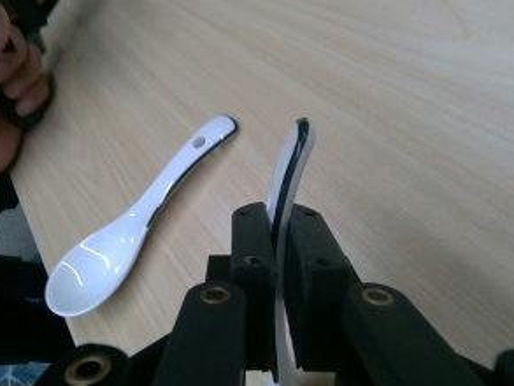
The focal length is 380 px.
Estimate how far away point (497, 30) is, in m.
0.139
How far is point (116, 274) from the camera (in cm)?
19.4
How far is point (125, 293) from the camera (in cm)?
20.4
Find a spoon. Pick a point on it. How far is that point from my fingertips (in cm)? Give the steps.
Where the fingertips would meet: at (264, 227), depth ≈ 11.2 cm
Spoon: at (92, 271), depth ≈ 20.1 cm
Forward = object depth - fingertip depth = 20.1 - 11.2 = 8.9 cm
Right of the fingertips ≈ -8.4 cm
Down from the fingertips ≈ 2.8 cm
Distance = √(forward² + right² + down²) = √(8.9² + (-8.4)² + 2.8²) = 12.6 cm
